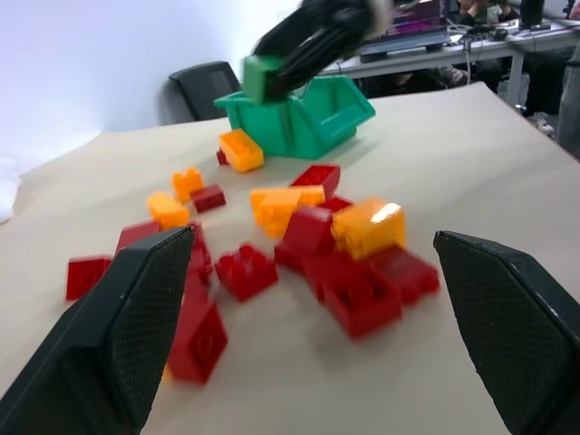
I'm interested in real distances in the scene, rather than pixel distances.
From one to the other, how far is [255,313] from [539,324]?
0.180 metres

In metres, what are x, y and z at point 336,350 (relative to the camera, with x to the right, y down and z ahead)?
(0.025, 0.070, 0.190)

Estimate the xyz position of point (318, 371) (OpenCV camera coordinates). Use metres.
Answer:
(0.015, 0.077, 0.181)

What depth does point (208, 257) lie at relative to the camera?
271 mm

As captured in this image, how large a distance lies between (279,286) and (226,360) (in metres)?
0.064

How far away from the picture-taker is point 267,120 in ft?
1.515

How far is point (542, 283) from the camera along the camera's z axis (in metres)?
0.067

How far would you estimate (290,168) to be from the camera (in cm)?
44.5

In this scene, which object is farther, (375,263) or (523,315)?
(375,263)

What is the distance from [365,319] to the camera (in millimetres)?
191

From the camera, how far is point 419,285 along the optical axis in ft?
0.671

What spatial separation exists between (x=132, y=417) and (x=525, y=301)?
0.249 feet

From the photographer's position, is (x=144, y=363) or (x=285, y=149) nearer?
(x=144, y=363)

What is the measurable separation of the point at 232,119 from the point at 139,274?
0.454 m

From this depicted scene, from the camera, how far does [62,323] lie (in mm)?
61

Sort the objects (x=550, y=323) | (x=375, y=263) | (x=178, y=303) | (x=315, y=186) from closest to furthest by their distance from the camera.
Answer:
(x=550, y=323), (x=178, y=303), (x=375, y=263), (x=315, y=186)

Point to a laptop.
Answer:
(421, 21)

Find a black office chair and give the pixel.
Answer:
[206, 83]

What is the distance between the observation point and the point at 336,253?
0.769ft
